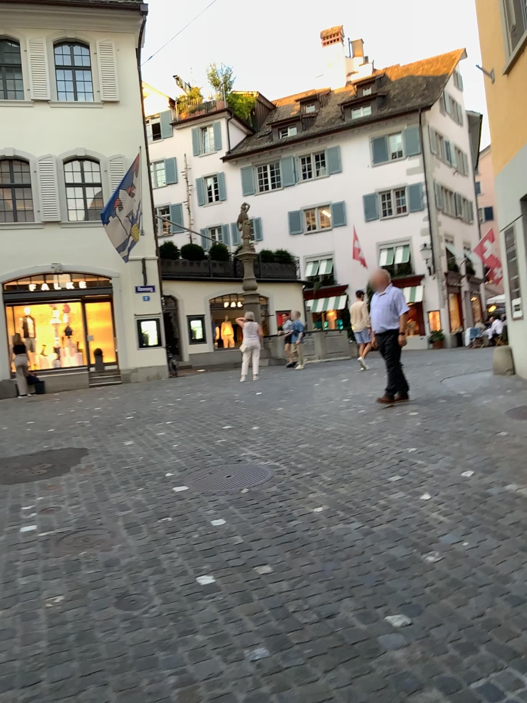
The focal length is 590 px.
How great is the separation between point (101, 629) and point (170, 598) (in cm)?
35

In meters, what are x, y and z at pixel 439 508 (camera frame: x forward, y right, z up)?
(3.69, 1.11, -1.03)

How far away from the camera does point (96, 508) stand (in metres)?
4.12

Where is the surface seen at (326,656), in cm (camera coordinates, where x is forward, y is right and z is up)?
(229, 25, -122)

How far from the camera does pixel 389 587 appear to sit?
2.76 m

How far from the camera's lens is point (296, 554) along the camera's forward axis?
3164mm

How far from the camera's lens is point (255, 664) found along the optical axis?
2.25 metres

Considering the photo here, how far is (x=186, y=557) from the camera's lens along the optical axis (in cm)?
319

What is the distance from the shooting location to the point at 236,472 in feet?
15.7

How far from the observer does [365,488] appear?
13.6 ft

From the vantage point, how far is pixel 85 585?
9.63 feet

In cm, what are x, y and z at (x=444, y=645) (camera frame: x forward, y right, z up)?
(231, 72, -119)

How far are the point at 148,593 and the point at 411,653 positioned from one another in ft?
4.11

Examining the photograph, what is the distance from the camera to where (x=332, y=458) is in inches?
195
